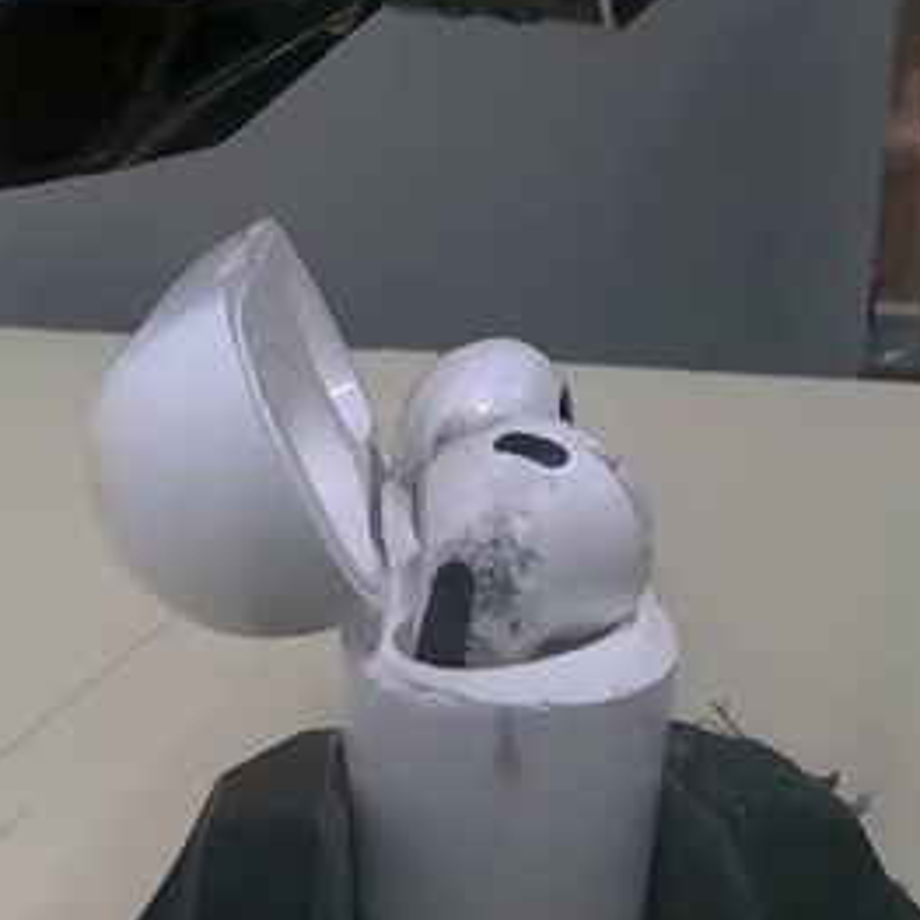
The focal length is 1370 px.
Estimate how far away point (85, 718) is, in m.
0.359
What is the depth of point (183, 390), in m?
0.078
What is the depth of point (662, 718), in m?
0.081
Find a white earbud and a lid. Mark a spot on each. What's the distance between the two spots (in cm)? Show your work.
White earbud: pixel (533, 519), depth ≈ 7.8 cm
Lid: pixel (236, 460), depth ≈ 7.8 cm
Offset in the image plane ≈ 1.7 cm
Depth offset = 7.8 - 7.8 = 0.0 cm
Total distance = sqrt(offset in the image plane^2 + depth offset^2) = sqrt(1.7^2 + 0.0^2) = 1.7 cm
